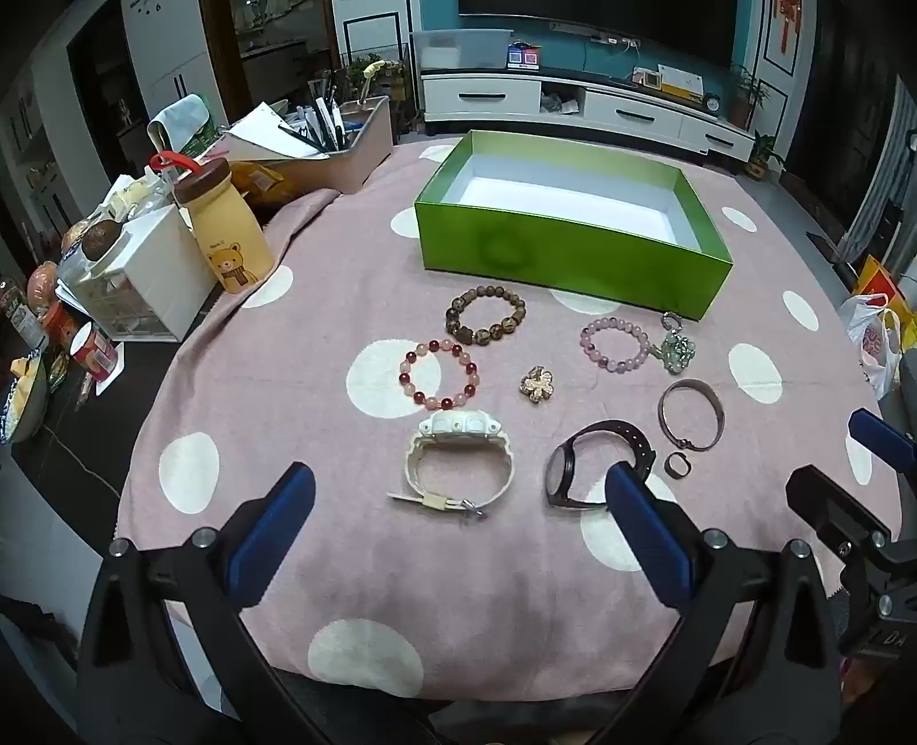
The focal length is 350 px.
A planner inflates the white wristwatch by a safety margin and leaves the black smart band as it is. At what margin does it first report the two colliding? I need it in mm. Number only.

21

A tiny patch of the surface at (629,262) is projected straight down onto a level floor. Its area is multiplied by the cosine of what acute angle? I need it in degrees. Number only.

89

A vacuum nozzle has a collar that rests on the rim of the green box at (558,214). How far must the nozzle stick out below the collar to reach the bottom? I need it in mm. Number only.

71

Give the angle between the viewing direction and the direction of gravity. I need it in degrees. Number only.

33

